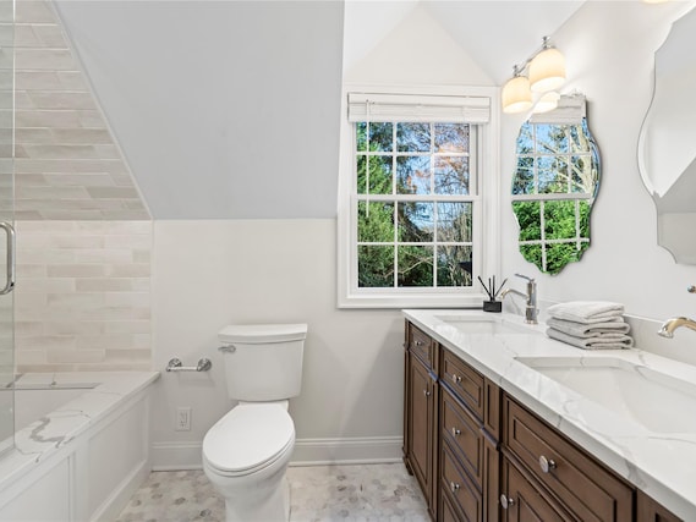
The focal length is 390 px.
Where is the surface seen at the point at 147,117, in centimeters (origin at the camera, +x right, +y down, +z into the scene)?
(-89, -64, 172)

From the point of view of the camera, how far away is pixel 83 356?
2148mm

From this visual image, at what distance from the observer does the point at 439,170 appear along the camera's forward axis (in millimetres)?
2419

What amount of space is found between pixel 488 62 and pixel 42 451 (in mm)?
2698

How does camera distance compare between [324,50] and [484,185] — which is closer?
[324,50]

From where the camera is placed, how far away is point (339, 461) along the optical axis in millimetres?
2234

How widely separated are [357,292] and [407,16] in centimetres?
163

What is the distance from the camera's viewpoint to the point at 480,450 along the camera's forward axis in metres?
1.13

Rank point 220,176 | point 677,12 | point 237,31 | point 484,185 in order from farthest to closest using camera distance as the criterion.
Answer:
point 484,185
point 220,176
point 237,31
point 677,12

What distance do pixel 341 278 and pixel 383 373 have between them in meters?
0.61

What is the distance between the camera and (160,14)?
141cm

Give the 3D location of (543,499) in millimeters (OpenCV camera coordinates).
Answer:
(410, 501, 816)

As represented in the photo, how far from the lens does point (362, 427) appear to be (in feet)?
7.43

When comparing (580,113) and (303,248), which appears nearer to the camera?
(580,113)

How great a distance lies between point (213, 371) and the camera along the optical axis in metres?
2.19

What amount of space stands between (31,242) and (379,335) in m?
2.00

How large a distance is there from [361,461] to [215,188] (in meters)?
1.73

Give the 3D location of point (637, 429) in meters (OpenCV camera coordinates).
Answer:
(0.48, 0.28, 0.65)

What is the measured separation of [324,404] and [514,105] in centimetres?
187

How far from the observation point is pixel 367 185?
2366mm

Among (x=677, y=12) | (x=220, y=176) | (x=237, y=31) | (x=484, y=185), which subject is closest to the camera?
(x=677, y=12)

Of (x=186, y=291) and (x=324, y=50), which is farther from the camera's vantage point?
(x=186, y=291)

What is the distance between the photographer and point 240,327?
2.10 m
